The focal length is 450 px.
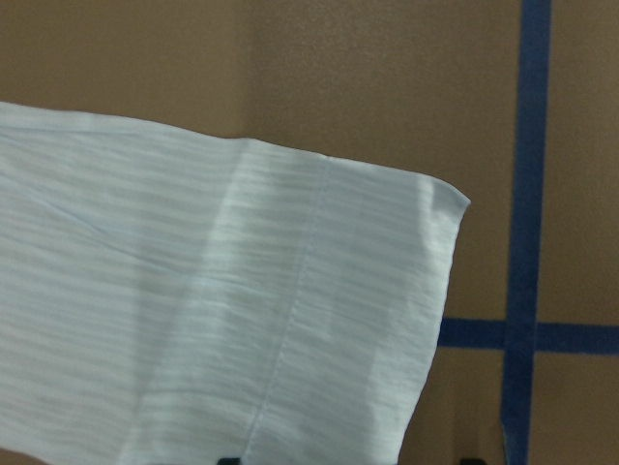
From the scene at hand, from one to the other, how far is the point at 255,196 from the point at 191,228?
0.082 ft

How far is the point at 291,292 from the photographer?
6.05 inches

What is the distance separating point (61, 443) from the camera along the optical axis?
0.156m

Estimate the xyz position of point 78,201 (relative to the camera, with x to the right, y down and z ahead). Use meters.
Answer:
(-0.081, -0.010, 0.156)

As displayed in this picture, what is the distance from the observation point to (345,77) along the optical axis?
153mm

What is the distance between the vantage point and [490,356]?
0.152m

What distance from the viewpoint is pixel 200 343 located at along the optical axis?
0.154 m

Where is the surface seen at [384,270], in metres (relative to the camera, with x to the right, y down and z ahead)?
(0.025, 0.013, 0.151)

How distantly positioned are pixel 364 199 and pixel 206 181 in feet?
0.179

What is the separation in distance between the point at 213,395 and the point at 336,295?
5.5 centimetres

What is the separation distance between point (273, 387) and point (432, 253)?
71mm

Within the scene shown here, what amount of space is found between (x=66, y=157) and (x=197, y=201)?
1.93 inches

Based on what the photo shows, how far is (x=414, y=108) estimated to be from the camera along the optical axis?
152 mm

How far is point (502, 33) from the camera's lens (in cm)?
15.1

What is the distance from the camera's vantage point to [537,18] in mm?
151

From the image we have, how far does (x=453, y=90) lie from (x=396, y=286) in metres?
0.069

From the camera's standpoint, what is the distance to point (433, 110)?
0.499ft

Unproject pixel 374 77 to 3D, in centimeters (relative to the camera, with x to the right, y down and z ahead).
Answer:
(2.2, -5.2, 15.3)
